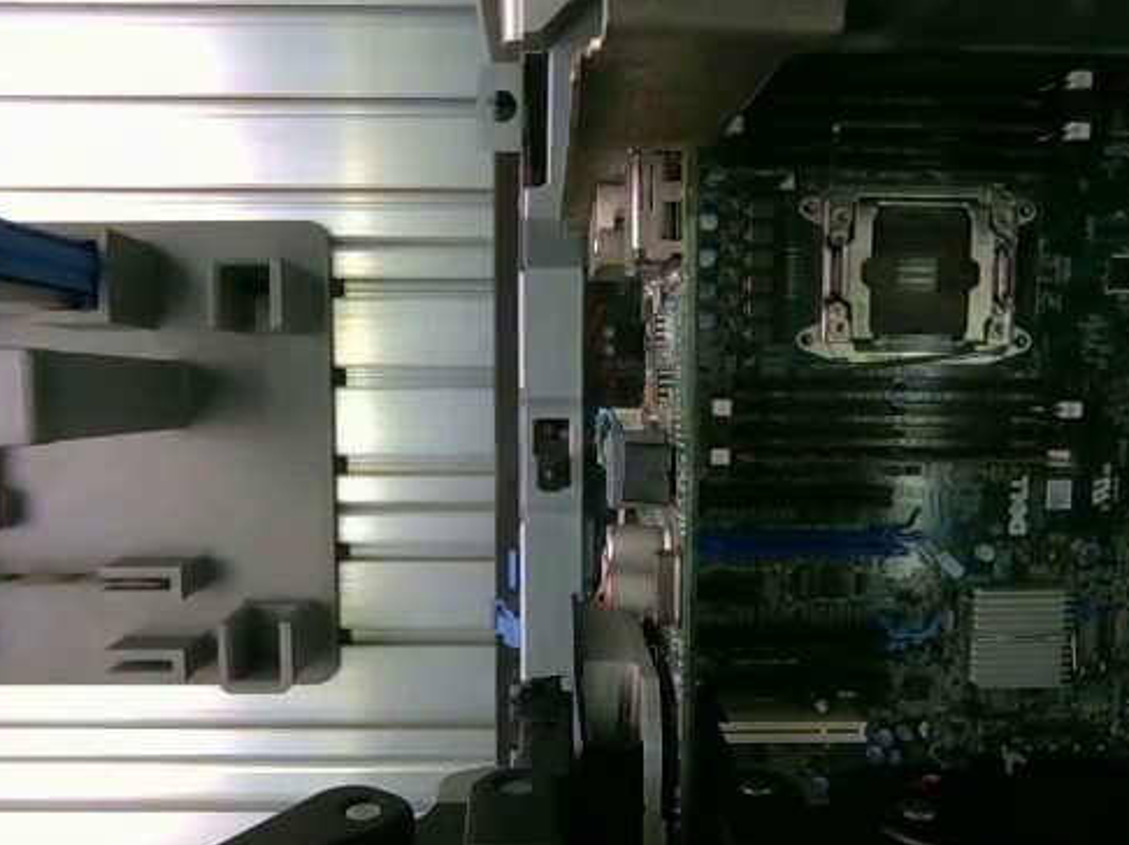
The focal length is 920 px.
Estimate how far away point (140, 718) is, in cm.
42.3
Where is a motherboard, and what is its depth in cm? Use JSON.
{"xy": [932, 356], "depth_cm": 39.3}
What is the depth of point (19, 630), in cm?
41.2
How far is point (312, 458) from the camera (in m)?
0.410
